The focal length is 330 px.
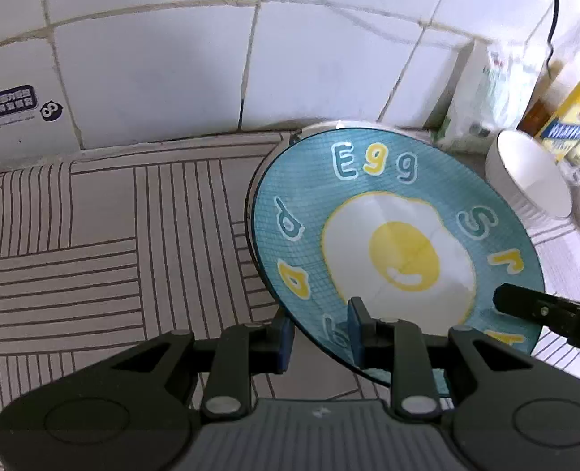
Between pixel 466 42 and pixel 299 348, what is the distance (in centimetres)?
31.7

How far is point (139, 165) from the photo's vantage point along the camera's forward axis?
25.7cm

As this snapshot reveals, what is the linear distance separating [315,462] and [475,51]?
0.362 meters

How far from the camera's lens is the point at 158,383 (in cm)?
6.6

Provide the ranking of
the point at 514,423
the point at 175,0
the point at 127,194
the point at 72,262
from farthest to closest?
the point at 127,194 → the point at 72,262 → the point at 175,0 → the point at 514,423

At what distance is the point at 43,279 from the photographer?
7.60 inches

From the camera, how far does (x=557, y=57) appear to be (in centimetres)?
27.9

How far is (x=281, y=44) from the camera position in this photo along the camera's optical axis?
23.1 cm

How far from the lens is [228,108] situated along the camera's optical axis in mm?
276

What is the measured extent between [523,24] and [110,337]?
0.465 metres

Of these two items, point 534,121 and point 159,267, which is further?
point 534,121

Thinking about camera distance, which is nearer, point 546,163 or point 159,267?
point 159,267

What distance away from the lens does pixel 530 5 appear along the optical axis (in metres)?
0.211

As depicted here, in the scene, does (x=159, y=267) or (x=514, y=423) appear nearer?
(x=514, y=423)

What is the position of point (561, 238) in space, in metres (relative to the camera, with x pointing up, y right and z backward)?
(-0.005, 0.347, -0.325)

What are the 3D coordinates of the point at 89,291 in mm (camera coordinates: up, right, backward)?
(-38, -139, -199)

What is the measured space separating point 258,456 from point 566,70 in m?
0.506

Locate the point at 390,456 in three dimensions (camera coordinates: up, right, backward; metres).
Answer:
(-0.038, 0.016, -0.046)

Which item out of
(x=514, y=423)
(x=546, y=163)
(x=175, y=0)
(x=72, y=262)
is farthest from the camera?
(x=546, y=163)

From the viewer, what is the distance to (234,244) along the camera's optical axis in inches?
9.43

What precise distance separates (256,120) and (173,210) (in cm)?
11.7

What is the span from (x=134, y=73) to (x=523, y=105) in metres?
0.390

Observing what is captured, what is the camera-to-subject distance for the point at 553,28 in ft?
0.778
